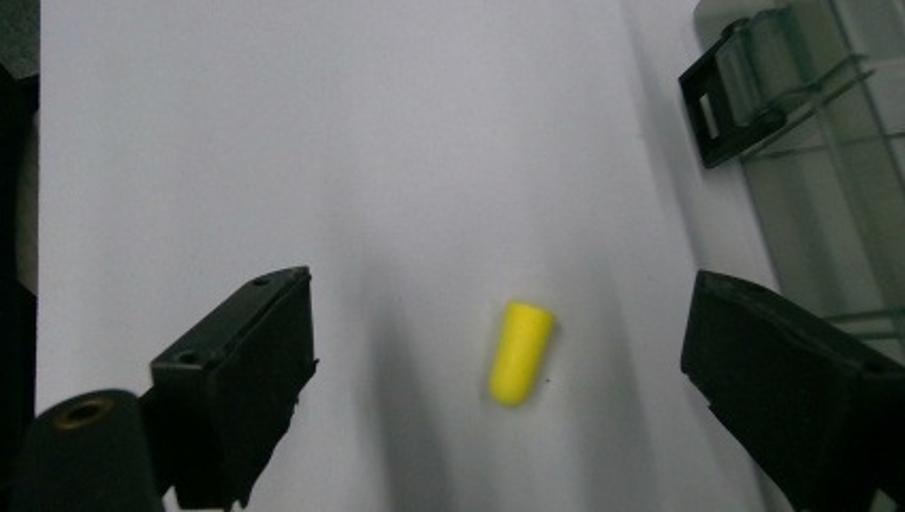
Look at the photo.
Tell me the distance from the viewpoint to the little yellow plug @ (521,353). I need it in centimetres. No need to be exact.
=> Roughly 11 cm from the viewpoint.
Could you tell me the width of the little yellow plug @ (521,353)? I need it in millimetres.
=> 11 mm, roughly.
